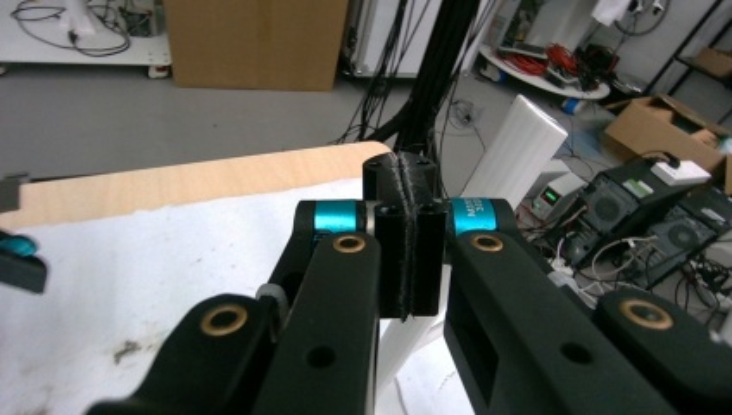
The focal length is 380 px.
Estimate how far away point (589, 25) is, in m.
2.416
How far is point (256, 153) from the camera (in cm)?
148.6
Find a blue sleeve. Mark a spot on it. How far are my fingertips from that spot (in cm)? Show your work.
Where the fingertips would meet: pixel (395, 229), depth ≈ 11.2 cm
Blue sleeve: pixel (477, 215), depth ≈ 9.1 cm
Forward = object depth − fingertip depth = 9.1 − 11.2 = -2.1 cm
Right of the fingertips ≈ 1.8 cm
Down from the fingertips ≈ -0.5 cm
Distance = √(forward² + right² + down²) = √((-2.1)² + 1.8² + (-0.5)²) = 2.8 cm
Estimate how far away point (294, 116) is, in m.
1.713
